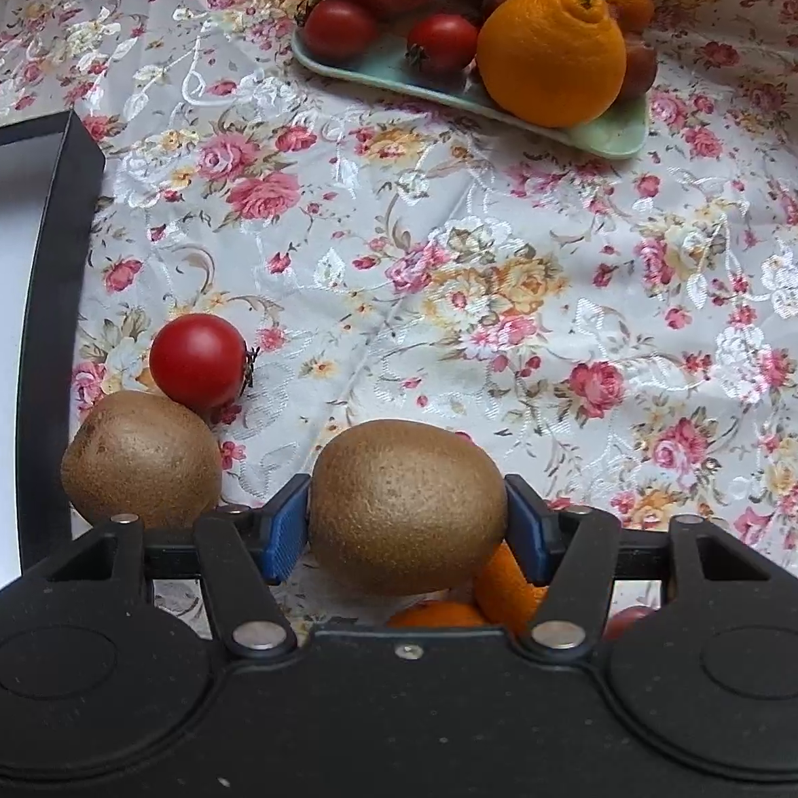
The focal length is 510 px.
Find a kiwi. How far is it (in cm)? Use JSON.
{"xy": [407, 505], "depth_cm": 11.8}
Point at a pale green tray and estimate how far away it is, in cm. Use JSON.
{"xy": [619, 134], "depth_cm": 22.4}
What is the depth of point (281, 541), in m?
0.107
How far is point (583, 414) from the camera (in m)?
0.195
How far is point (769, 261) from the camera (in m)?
0.227
